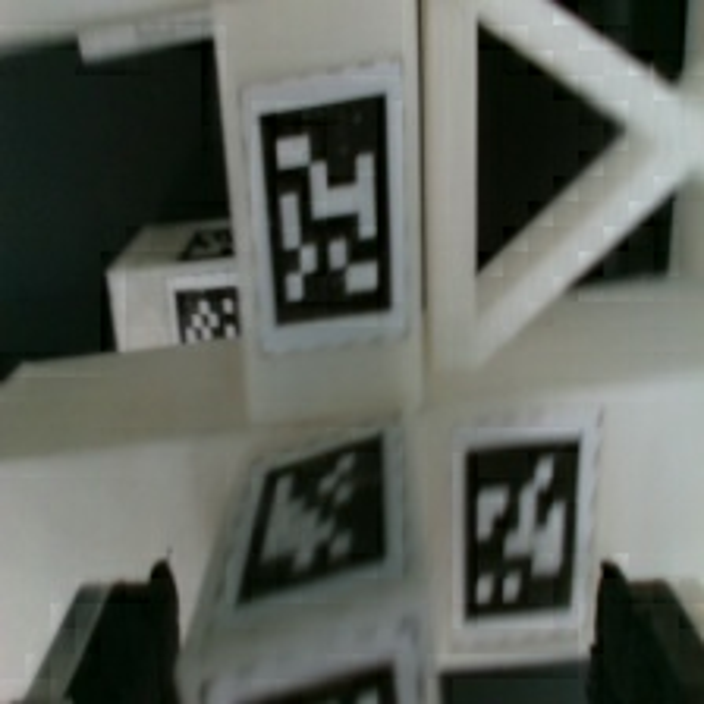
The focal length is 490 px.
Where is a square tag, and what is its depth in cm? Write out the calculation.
Pixel: (325, 161)
Opposite edges: (256, 212), (400, 203)
Size in the image = sqrt((400 - 256)^2 + (212 - 203)^2) = 144 px
True size: about 2.3 cm
Distance = focal length * true size / size in the image = 490 * 2.3 / 144 = 7.8 cm
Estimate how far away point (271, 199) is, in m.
0.078
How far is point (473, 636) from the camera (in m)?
0.093
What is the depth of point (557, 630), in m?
0.093
